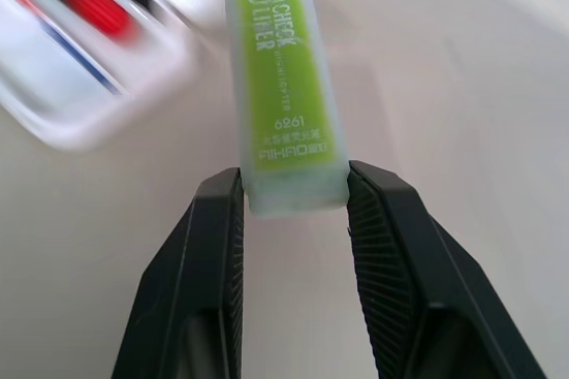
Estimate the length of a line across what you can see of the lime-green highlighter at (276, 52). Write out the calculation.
Real size ≈ 2.2 cm
Edge pixels: (233, 57), (322, 48)
Size in pixels = √((322 − 233)² + (57 − 48)²) = 89 px
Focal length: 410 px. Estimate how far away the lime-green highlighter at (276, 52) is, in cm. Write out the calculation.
Distance from the camera = focal length × real size / size in pixels = 410 × 2.2 / 89 = 10.1 cm
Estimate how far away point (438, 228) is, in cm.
6.7
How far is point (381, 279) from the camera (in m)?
0.069
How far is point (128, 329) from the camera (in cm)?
5.7
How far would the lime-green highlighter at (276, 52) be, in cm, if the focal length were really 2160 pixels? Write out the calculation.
Distance from the camera = focal length × real size / size in pixels = 2160 × 2.2 / 89 = 53.4 cm
